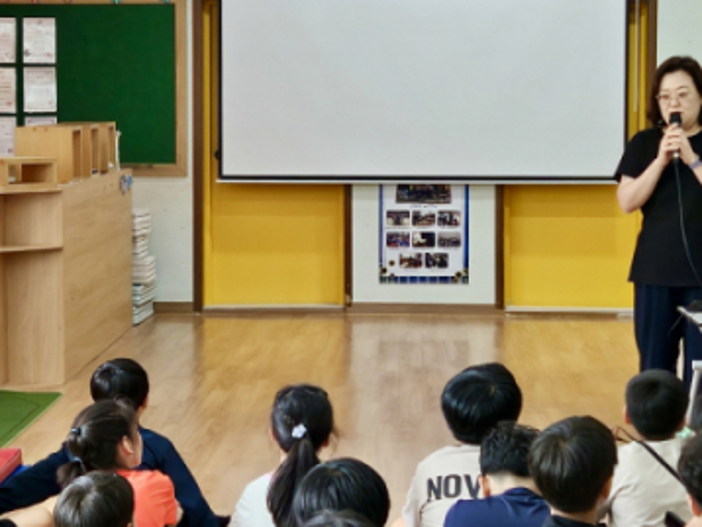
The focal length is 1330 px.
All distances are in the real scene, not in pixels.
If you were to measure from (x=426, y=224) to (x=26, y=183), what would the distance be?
3.18 meters

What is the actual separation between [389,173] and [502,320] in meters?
1.21

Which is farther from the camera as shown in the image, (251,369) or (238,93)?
(238,93)

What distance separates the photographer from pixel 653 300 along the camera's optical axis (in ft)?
15.0

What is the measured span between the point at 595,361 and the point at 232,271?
2.82 m

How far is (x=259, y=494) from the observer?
9.94 feet

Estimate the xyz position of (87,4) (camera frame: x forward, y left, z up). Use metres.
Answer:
(8.69, 1.71, 1.68)

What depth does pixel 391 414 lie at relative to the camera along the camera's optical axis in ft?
19.1

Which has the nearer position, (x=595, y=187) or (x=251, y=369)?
(x=251, y=369)

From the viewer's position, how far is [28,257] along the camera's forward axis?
250 inches

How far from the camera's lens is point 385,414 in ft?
19.1

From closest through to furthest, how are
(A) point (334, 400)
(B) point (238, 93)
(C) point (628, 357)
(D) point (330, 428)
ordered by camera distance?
(D) point (330, 428) < (A) point (334, 400) < (C) point (628, 357) < (B) point (238, 93)

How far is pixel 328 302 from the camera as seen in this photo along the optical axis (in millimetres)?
9037

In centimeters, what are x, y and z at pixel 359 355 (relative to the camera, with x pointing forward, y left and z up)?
(732, -5, -51)

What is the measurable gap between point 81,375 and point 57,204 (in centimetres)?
90

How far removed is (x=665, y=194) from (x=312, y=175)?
4.46 meters

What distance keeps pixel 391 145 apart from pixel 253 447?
12.7 ft

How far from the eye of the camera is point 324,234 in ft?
29.4

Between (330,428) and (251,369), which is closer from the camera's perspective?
(330,428)

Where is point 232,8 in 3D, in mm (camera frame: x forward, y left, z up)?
(8671, 767, 1642)

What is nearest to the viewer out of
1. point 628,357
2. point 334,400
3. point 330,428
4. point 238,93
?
point 330,428

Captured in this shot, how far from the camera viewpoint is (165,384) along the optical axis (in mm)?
6517

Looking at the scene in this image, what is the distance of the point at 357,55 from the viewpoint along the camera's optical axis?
8716mm
